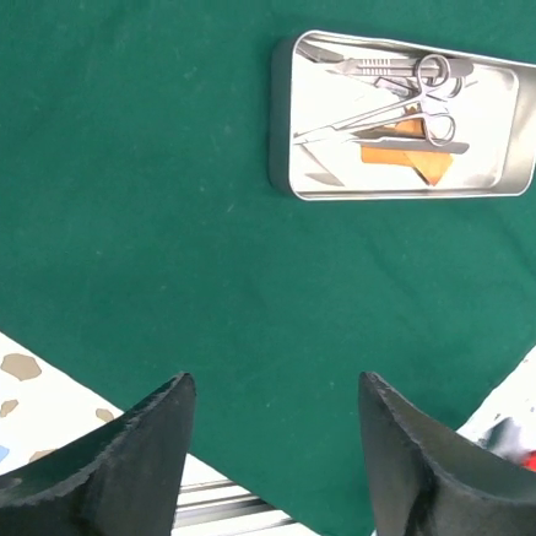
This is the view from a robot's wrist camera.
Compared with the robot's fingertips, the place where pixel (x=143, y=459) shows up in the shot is lower.
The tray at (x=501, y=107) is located 30cm from the end effector's fingertips.
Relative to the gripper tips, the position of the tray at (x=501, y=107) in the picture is higher.
